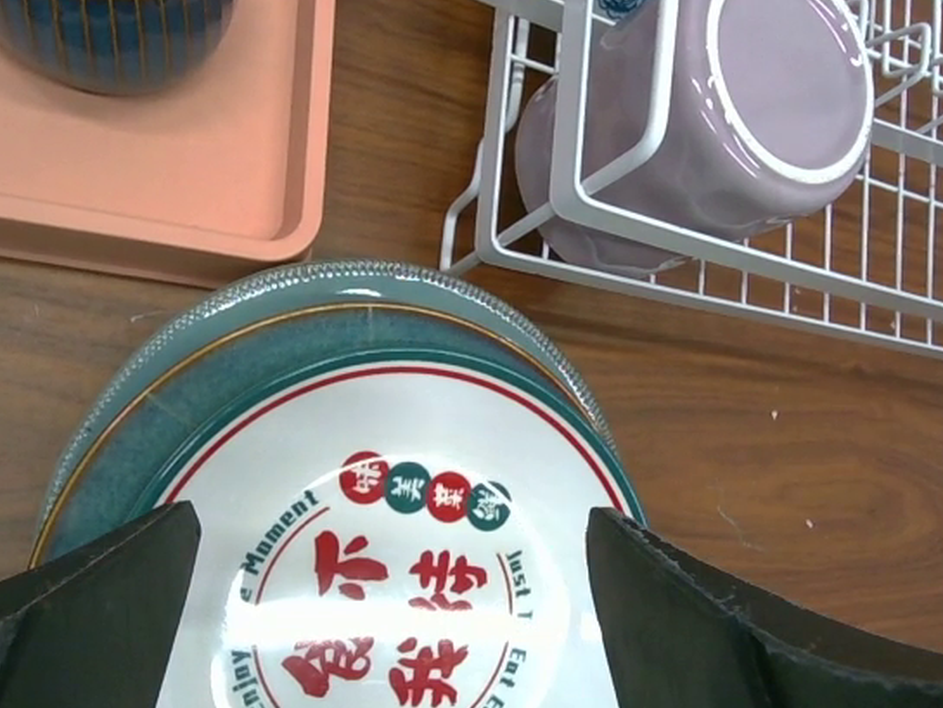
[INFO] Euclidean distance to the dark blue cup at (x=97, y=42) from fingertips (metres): 0.17
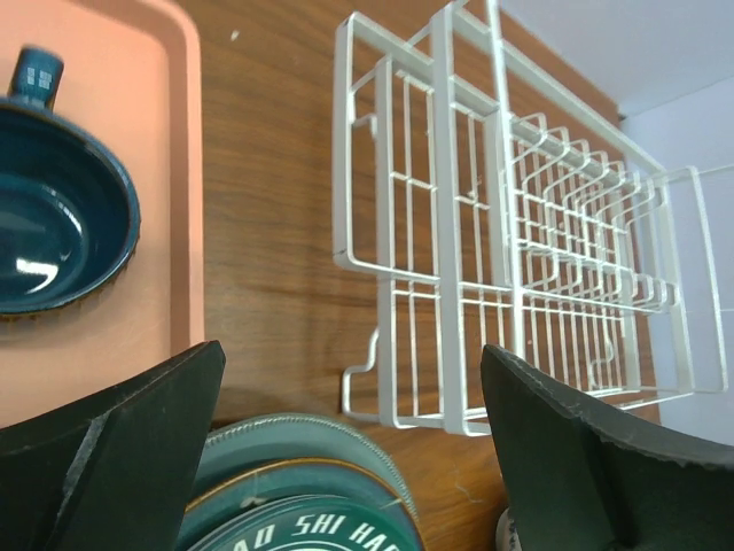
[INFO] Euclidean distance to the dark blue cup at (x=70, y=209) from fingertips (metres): 0.14
